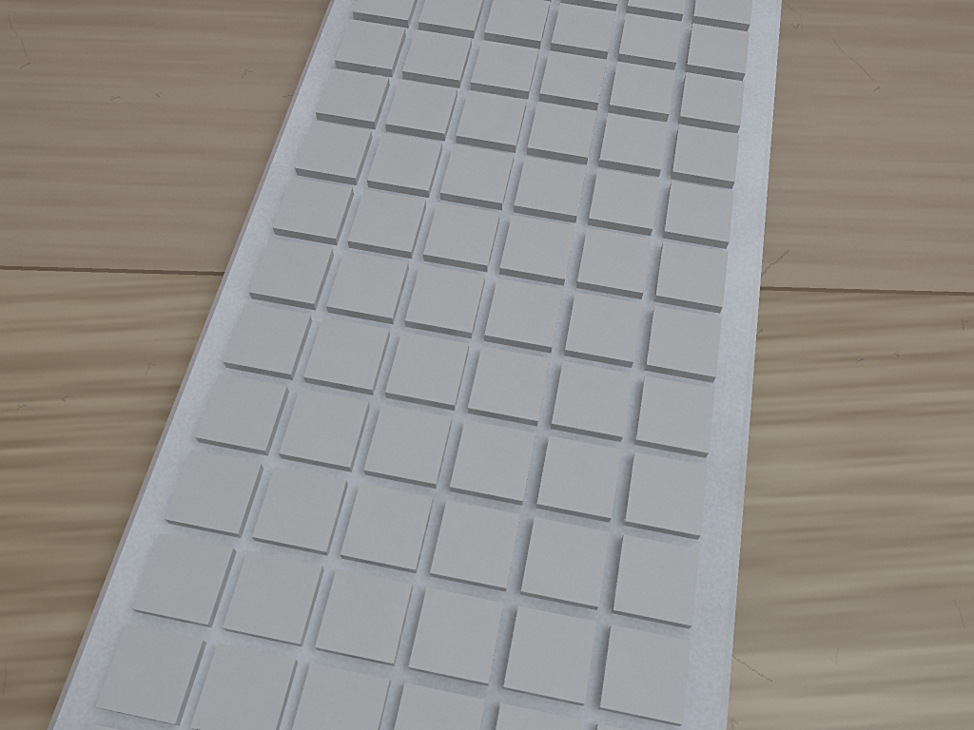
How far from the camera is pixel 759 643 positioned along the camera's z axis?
8.06 inches

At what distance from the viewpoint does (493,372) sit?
0.21m

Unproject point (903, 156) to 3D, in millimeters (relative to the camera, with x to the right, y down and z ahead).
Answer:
(118, -59, 265)

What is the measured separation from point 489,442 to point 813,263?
0.348 ft

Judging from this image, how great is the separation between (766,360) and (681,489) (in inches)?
2.12

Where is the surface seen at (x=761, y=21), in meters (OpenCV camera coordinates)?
(0.079, -0.099, 0.269)

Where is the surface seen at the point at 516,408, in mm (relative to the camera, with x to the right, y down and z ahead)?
(7, 10, 209)

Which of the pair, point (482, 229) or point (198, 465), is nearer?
point (198, 465)

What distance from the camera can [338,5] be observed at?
0.884 ft

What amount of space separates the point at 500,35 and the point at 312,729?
18.6cm

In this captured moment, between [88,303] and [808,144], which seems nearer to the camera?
[88,303]

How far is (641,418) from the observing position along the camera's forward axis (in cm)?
20.8

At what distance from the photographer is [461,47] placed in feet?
0.85

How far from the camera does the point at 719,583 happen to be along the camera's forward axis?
19.5cm

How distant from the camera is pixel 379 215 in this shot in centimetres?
23.2

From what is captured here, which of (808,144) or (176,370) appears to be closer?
(176,370)

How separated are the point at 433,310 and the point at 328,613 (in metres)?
0.07

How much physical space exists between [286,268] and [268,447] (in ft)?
0.15

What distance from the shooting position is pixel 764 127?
0.25 meters

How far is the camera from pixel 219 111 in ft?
0.88

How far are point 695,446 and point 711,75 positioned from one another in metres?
0.11

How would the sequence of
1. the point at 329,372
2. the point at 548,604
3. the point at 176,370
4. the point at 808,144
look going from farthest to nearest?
the point at 808,144, the point at 176,370, the point at 329,372, the point at 548,604

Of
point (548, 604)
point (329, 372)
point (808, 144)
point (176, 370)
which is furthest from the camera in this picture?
point (808, 144)
